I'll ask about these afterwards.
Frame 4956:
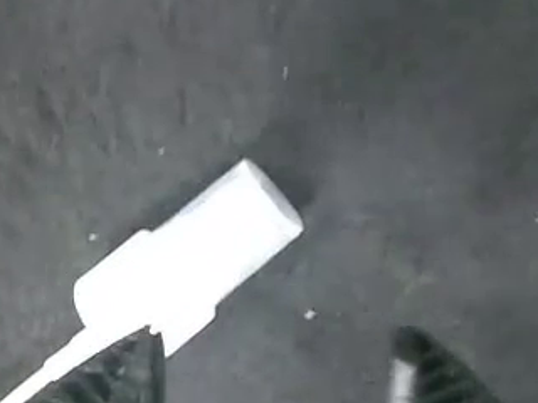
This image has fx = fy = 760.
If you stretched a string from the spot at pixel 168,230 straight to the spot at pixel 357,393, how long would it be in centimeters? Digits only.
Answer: 5.7
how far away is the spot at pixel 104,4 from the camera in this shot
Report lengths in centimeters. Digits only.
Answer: 13.7
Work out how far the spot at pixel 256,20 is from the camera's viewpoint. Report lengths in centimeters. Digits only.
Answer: 13.8
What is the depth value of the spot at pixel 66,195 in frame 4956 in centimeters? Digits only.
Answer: 15.0
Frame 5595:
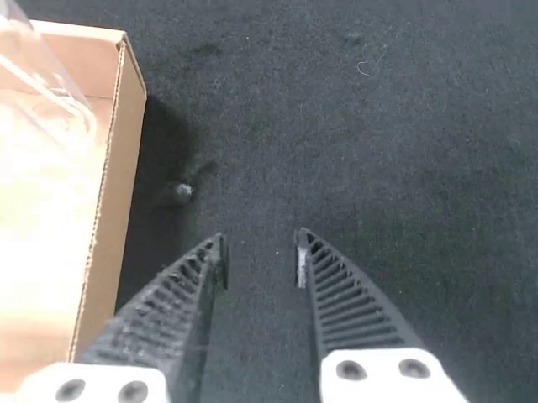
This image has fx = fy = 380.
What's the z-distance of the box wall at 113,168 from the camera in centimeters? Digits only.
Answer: 15.7
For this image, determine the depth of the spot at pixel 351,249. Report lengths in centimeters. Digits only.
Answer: 19.4
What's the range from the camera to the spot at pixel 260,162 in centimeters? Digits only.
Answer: 20.3
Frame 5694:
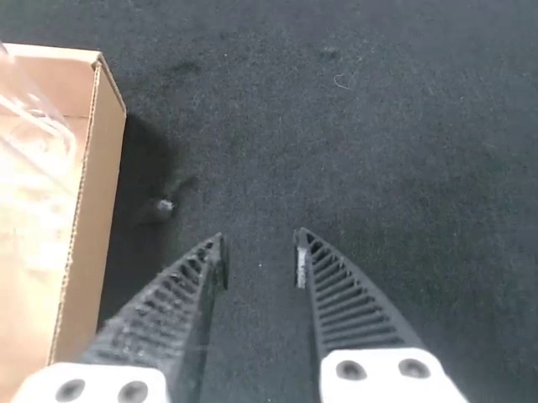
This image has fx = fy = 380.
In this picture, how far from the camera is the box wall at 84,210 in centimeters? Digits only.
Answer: 15.2
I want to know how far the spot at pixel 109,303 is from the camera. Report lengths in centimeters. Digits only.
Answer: 18.1
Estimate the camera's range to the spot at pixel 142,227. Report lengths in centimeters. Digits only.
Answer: 19.3
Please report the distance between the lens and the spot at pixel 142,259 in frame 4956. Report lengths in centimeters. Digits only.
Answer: 15.1
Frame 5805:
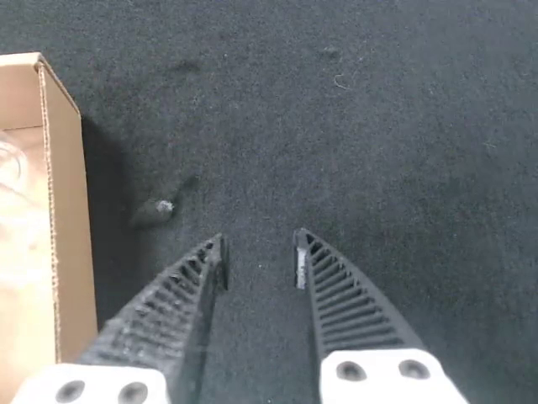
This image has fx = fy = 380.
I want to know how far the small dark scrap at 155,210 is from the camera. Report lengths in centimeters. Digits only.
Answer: 19.7
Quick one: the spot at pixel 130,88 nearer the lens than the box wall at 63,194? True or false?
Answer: False
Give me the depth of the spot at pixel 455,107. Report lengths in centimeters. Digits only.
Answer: 22.4
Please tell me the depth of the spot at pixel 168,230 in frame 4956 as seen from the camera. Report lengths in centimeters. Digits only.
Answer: 15.0
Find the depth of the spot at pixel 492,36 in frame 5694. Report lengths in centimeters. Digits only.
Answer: 24.0
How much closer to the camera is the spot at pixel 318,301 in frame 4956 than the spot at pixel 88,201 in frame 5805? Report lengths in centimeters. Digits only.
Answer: 3.7
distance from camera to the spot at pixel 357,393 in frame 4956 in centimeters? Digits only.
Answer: 16.7
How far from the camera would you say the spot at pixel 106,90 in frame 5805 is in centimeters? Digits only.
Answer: 21.5
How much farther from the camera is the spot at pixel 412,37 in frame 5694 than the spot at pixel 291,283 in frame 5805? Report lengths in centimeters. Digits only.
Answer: 4.7
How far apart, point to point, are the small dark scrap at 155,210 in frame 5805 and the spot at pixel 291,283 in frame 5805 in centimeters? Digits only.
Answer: 7.9
